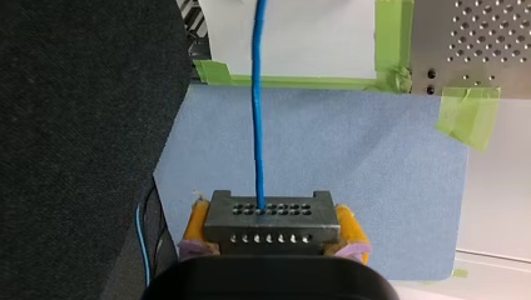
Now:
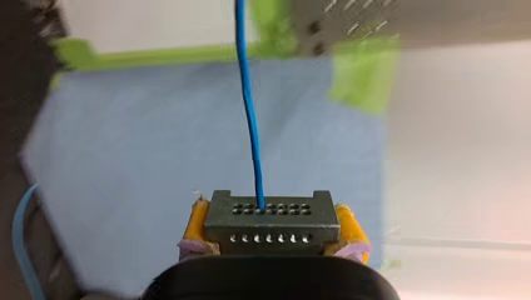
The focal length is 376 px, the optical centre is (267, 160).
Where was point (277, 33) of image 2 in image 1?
[396, 74]
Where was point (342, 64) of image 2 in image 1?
[449, 104]
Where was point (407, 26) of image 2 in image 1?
[512, 81]
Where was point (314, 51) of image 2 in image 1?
[427, 91]
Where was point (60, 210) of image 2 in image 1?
[169, 193]
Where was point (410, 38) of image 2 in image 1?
[512, 90]
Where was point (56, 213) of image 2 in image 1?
[166, 195]
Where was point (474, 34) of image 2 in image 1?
out of view
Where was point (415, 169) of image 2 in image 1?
[490, 194]
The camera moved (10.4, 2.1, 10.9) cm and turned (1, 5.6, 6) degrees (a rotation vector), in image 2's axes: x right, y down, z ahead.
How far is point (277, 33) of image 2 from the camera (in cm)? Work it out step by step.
Same point in image 1: (396, 74)
Lens distortion: small
Corrected for the turn = (396, 74) rotated by (-1, -5.6, -6) degrees = (347, 72)
Parallax in x = 347 - 277 = 70 px
Pixels from centre = 347 - 267 = 80 px
Depth = (focal length × move right - pixels from centre × move ahead) / parallax = (376 × 10.4 - 80 × 10.9) / 70 = (3910.4 - 872) / 70 = 3038.4 / 70 = 43.4 cm
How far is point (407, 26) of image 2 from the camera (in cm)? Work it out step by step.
Same point in image 1: (512, 81)
Lens distortion: small
Corrected for the turn = (512, 81) rotated by (-1, -5.6, -6) degrees = (453, 70)
Parallax in x = 453 - 407 = 46 px
Pixels from centre = 453 - 267 = 186 px
Depth = (focal length × move right - pixels from centre × move ahead) / parallax = (376 × 10.4 - 186 × 10.9) / 46 = (3910.4 - 2027.4) / 46 = 1883 / 46 = 40.9 cm
